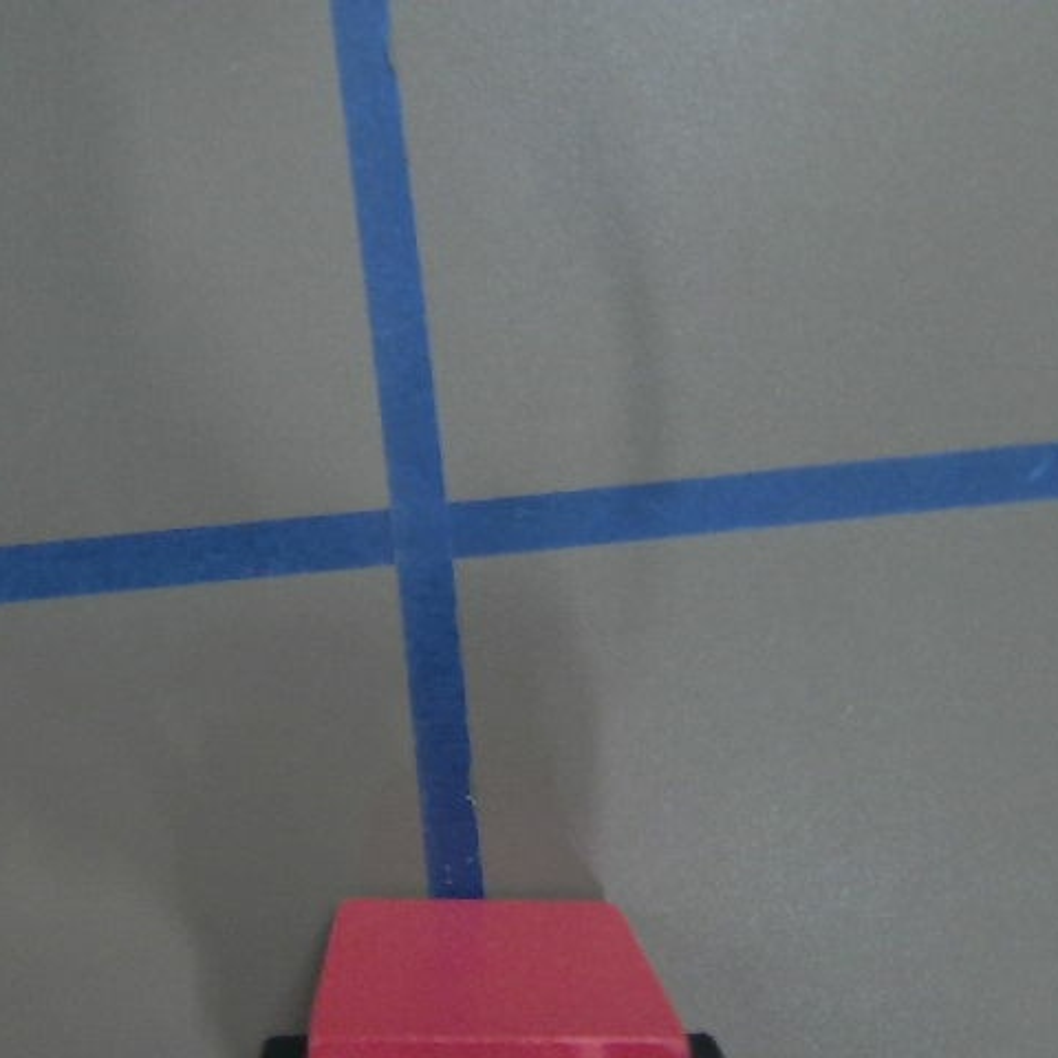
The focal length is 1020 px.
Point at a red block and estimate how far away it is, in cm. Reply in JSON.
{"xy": [428, 979], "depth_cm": 16.1}
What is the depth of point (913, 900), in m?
0.187
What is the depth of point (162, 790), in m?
0.186
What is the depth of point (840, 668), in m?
0.185
